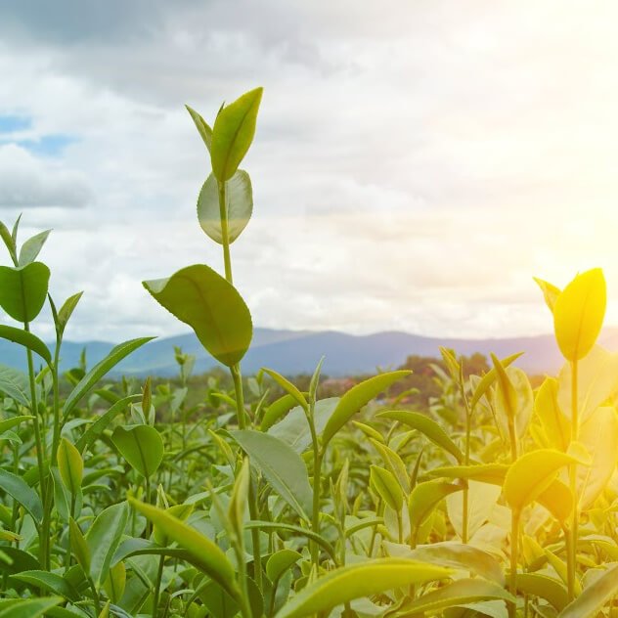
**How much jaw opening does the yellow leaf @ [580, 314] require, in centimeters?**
2.4 centimeters

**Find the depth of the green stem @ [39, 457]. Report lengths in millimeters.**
649 millimeters

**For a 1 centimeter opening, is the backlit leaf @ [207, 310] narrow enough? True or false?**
False

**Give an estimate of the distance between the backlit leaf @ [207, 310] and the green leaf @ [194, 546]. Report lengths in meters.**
0.119 meters

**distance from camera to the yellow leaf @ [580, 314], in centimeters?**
53.2 centimeters

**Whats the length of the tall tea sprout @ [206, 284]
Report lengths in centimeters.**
22.7 centimeters

